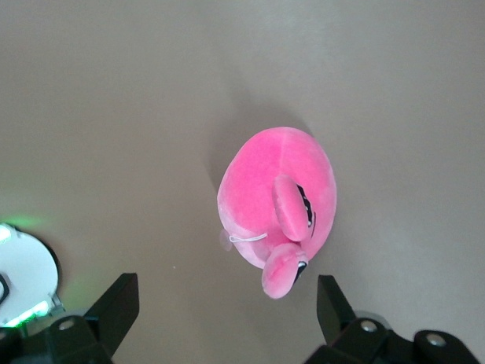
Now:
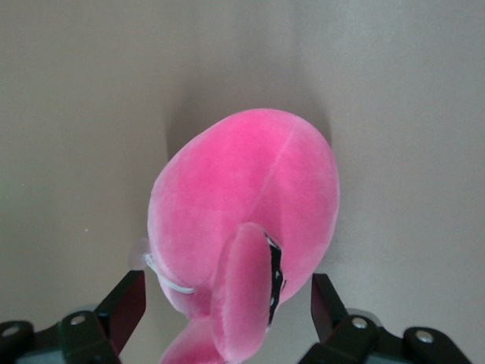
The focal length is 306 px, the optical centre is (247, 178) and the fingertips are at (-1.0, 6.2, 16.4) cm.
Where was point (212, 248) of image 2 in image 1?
[266, 203]
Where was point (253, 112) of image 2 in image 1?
[259, 133]
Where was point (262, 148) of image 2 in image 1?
[272, 147]
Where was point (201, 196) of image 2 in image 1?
[249, 182]
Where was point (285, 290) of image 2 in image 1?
[316, 227]
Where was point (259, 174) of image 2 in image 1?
[276, 159]
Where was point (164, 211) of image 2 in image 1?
[232, 202]
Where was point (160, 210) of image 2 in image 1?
[229, 203]
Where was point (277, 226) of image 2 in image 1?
[296, 181]
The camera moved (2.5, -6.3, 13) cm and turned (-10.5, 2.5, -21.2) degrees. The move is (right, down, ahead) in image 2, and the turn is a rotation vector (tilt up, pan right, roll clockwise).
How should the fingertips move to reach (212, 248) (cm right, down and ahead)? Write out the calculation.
In image 1: (266, 203)
Lens distortion: small
Without the rotation = (266, 203) rotated by (10.5, -2.5, 21.2) degrees = (253, 151)
Shift in y = 151 - 248 = -97 px
Pixels from centre = 151 - 178 = -27 px
Depth = (focal length × move down - pixels from centre × move ahead) / shift = (306 × (-6.3) - (-27) × 13) / (-97) = (-1927.8 - (-351)) / (-97) = -1576.8 / (-97) = 16.3 cm
Right of the camera = (x - centre x) × depth / focal length = (212 - 247) × 16.3 / 306 = -1.9 cm
Down from the camera = (y - centre y) × depth / focal length = (248 - 178) × 16.3 / 306 = 3.7 cm
Offset = (right, down, depth) - fingertips = (-1.9, 3.7, 16.3) - (-1.0, 6.2, 16.4) = (-0.9, -2.5, -0.1) cm
If I closed now, would that point be between the fingertips? no
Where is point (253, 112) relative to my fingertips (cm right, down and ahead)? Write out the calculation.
In image 1: (259, 133)
Lens distortion: small
Without the rotation = (259, 133) rotated by (10.5, -2.5, 21.2) degrees = (273, 80)
Shift in y = 80 - 112 = -32 px
Pixels from centre = 80 - 178 = -98 px
Depth = (focal length × move down - pixels from centre × move ahead) / shift = (306 × (-6.3) - (-98) × 13) / (-32) = (-1927.8 - (-1274)) / (-32) = -653.8 / (-32) = 20.4 cm
Right of the camera = (x - centre x) × depth / focal length = (253 - 247) × 20.4 / 306 = 0.4 cm
Down from the camera = (y - centre y) × depth / focal length = (112 - 178) × 20.4 / 306 = -4.4 cm
Offset = (right, down, depth) - fingertips = (0.4, -4.4, 20.4) - (-1.0, 6.2, 16.4) = (1.4, -10.6, 4.0) cm
If I closed now, would that point be between the fingertips? no
